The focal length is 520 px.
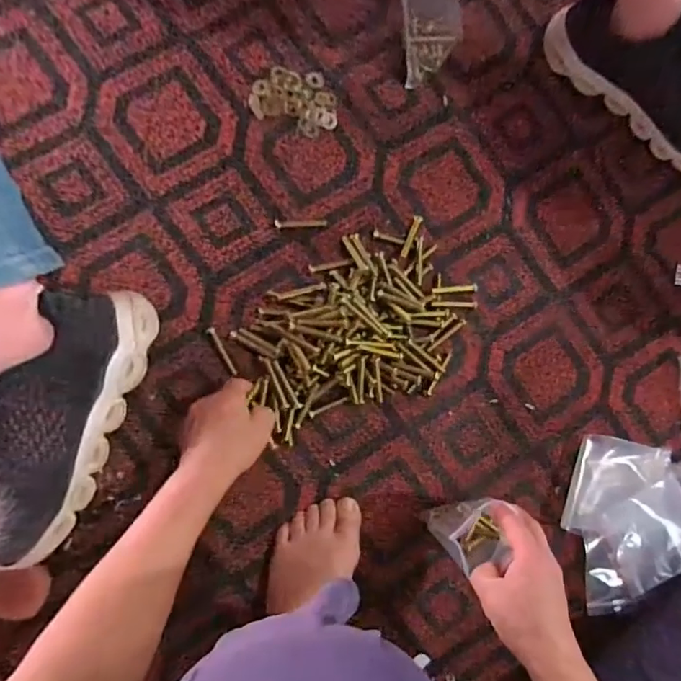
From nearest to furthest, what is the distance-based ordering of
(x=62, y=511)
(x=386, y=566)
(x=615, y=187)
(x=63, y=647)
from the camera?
(x=63, y=647) < (x=62, y=511) < (x=386, y=566) < (x=615, y=187)

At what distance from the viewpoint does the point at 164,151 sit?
0.609 meters

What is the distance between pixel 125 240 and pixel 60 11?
0.798 feet

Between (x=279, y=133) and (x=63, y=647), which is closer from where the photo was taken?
(x=63, y=647)

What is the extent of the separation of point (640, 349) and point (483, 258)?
20.9cm

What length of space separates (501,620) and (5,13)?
0.745 meters

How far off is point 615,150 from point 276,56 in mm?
389

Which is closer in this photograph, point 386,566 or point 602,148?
point 386,566

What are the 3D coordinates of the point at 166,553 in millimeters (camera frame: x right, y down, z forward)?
(-128, 163, 398)

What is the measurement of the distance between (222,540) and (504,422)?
324 mm

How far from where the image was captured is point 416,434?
21.57 inches

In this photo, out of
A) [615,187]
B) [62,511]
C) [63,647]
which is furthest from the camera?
[615,187]

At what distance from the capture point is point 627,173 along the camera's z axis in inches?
23.51

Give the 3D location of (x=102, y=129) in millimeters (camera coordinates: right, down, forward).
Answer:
(-231, -204, 612)

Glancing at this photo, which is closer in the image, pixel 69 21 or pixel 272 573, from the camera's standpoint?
pixel 272 573

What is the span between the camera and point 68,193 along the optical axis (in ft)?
1.968

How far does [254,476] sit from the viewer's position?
0.546 meters

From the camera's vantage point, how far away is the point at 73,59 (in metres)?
0.628

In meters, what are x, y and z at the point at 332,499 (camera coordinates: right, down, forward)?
(-0.006, 0.170, 0.539)

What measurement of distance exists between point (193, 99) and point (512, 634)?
0.600 m

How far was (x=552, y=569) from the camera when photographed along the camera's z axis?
37.1 centimetres

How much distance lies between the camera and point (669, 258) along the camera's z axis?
58.2 cm

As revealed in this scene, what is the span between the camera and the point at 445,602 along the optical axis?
1.700ft
